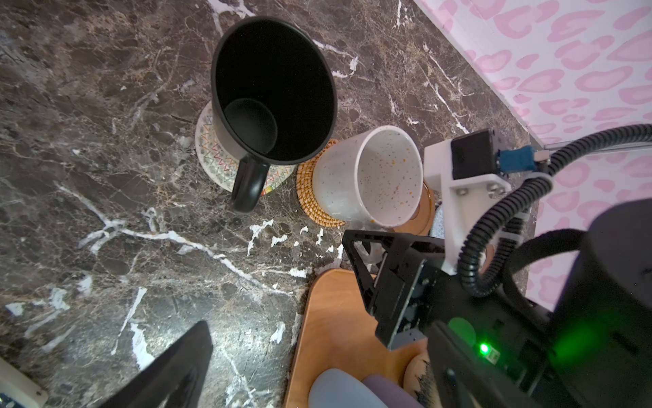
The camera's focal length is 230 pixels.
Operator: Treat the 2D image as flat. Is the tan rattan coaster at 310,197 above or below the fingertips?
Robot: The tan rattan coaster at 310,197 appears above the fingertips in the 2D image.
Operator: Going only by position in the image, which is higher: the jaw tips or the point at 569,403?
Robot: In the image, the jaw tips appear higher than the point at 569,403.
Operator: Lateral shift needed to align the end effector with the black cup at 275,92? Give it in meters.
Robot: I'd say 0.040 m to the left.
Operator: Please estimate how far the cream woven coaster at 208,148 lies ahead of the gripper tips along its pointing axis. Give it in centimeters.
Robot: Looks like 15.8 cm.
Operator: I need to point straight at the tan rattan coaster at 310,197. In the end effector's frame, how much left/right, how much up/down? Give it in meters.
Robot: Move the gripper 0.010 m to the left and 0.032 m down.
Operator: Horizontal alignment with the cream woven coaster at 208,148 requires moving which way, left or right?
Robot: Pretty sure it's left.
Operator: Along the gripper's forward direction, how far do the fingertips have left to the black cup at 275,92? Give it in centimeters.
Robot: Looks like 17.4 cm.
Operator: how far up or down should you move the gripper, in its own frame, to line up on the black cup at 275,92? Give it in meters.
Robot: The TCP, moving up or down in the end effector's frame to center on the black cup at 275,92, needs to go 0.078 m up.
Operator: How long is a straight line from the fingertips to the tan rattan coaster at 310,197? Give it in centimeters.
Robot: About 19.2 cm straight-line.
